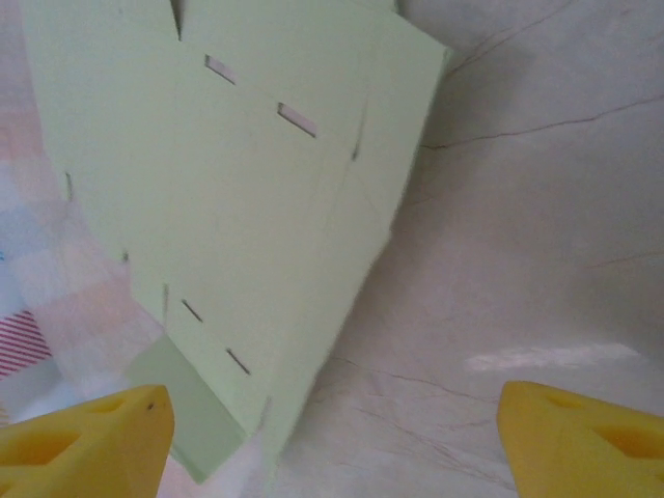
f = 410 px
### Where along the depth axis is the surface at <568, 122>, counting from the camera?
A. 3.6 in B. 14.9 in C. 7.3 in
A.

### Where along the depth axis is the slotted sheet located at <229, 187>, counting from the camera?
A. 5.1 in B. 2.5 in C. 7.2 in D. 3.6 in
C.

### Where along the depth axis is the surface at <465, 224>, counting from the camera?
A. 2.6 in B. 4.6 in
B.

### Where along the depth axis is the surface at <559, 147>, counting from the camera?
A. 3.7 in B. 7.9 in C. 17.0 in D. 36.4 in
A.

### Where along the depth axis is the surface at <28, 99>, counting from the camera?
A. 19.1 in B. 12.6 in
B.

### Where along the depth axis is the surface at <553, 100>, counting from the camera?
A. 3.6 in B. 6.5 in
A.

